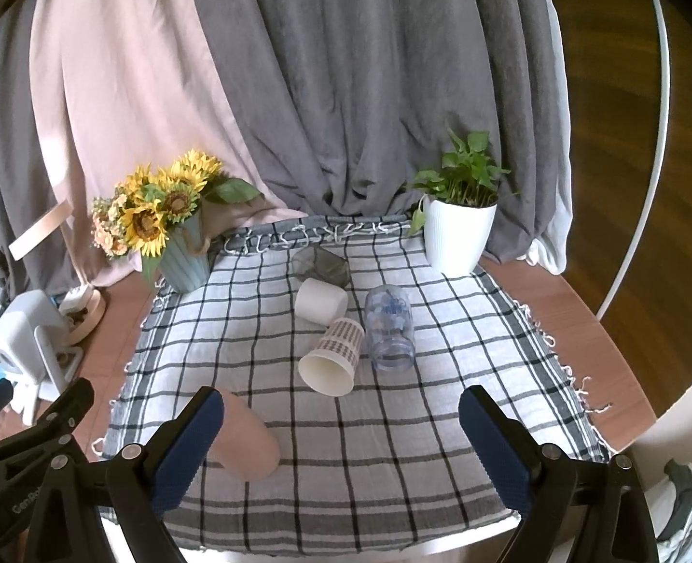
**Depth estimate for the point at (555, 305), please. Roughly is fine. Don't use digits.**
Forty-nine centimetres

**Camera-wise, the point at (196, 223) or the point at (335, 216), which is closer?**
The point at (196, 223)

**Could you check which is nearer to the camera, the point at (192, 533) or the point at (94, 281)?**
The point at (192, 533)

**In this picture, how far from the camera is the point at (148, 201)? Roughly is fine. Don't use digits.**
Thirty-nine centimetres

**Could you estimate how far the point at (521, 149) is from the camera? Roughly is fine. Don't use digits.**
Forty-five centimetres

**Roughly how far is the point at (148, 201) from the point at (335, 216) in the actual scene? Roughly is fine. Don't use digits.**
Forty-two centimetres

